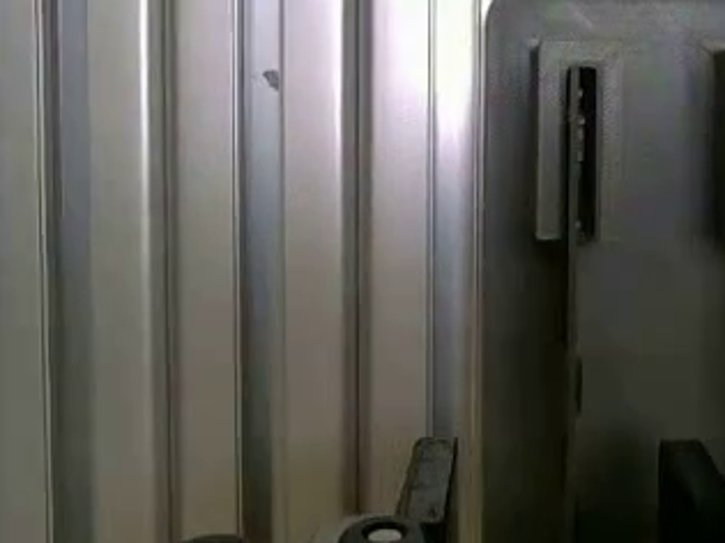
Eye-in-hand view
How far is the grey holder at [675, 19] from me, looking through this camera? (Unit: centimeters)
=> 16.7
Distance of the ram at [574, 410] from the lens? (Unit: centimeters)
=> 17.8
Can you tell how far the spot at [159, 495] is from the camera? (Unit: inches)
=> 8.0
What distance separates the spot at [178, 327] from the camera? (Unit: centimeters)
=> 19.9
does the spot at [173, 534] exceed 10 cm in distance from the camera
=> yes
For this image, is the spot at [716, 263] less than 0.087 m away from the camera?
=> no
